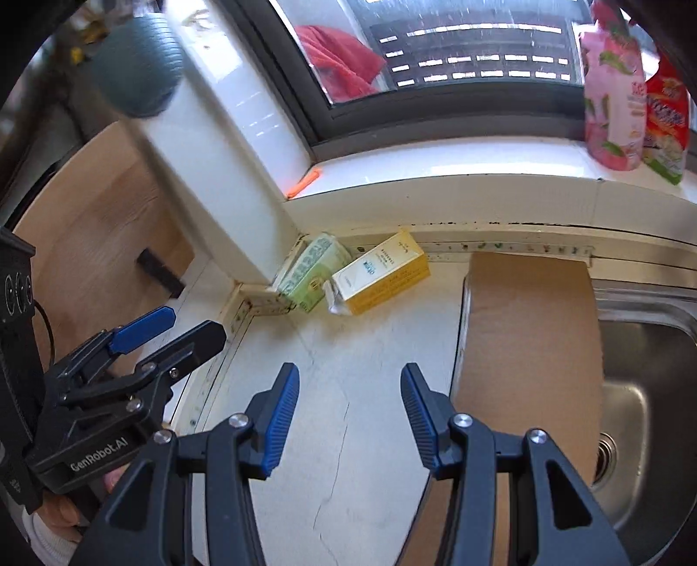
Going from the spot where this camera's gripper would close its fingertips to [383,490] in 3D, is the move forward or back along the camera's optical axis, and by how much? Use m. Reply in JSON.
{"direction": "forward", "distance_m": 0.081}

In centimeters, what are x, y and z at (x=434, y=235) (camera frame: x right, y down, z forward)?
(10.6, -8.0, 31.3)

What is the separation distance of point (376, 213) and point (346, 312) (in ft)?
0.440

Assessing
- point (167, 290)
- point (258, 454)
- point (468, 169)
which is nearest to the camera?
point (258, 454)

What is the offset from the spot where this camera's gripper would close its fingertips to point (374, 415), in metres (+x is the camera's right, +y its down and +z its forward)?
(0.026, 0.085, 0.131)

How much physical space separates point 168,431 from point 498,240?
340 millimetres

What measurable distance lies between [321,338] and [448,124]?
364mm

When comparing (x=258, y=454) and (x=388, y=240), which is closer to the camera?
(x=258, y=454)

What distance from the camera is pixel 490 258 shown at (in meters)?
0.300

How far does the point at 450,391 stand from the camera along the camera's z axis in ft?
0.804

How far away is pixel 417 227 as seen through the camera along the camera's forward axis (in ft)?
1.054

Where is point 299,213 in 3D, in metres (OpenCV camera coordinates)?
(-0.075, -0.131, 0.387)

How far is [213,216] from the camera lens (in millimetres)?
294

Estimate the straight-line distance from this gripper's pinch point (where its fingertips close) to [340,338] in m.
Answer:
0.205

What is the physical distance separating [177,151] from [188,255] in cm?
14.1

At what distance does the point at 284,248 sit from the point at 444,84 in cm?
37.1

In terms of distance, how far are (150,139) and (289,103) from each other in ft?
0.858

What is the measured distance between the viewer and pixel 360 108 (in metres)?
0.370

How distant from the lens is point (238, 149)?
0.303 metres

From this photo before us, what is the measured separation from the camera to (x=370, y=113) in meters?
0.373

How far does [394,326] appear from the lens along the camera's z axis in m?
0.313

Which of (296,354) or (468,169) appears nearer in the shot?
(468,169)

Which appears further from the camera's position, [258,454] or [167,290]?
[167,290]

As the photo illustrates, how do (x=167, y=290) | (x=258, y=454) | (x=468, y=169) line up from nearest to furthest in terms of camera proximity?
1. (x=258, y=454)
2. (x=468, y=169)
3. (x=167, y=290)

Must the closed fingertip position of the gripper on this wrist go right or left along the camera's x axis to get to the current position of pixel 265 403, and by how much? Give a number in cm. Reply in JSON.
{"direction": "left", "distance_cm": 3.1}

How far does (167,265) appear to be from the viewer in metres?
0.271

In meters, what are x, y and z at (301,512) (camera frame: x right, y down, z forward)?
(-0.052, 0.231, 0.219)
